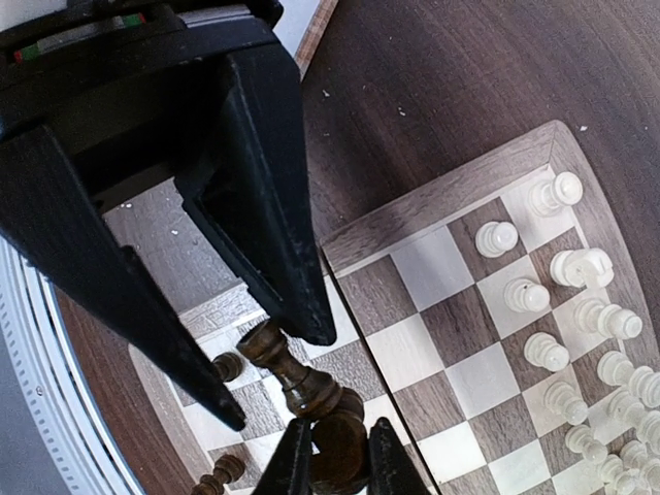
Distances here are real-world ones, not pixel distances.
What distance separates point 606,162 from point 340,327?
0.601 ft

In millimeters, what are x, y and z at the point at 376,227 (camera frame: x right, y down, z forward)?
(19, -8, 163)

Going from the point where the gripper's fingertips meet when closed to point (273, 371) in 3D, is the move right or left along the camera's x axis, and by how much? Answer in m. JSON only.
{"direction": "left", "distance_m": 0.019}

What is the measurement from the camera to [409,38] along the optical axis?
0.191 meters

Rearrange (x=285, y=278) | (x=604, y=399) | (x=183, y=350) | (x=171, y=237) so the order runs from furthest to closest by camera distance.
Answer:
1. (x=171, y=237)
2. (x=604, y=399)
3. (x=285, y=278)
4. (x=183, y=350)

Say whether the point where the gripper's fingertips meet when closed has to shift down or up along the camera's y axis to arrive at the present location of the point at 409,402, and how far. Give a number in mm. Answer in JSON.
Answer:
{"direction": "down", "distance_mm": 22}

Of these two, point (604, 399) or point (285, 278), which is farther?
point (604, 399)

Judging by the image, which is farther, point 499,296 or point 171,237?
point 171,237

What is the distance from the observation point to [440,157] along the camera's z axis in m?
0.184

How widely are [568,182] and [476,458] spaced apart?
13.9 centimetres

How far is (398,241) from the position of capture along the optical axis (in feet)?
0.528

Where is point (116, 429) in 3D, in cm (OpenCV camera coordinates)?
(-18.1, 15.3, 22.2)

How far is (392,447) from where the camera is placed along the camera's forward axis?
0.240ft

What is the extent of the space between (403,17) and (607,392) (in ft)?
0.831

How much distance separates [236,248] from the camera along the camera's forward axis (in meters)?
0.105

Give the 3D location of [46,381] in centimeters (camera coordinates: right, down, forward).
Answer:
(-27.9, 13.2, 24.0)

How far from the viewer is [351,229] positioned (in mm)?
165

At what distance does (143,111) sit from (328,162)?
0.137 m

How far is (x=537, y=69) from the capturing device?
6.82 inches

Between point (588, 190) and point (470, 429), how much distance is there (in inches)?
5.25

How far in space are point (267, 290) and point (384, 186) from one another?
0.110 m

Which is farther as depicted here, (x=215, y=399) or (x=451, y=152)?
(x=451, y=152)

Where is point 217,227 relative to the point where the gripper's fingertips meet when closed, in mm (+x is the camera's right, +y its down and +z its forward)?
(-40, -60, 16)

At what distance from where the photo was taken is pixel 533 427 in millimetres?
141

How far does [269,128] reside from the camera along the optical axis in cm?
7.5

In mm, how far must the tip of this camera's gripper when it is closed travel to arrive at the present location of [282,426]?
92

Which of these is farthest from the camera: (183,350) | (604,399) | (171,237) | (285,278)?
(171,237)
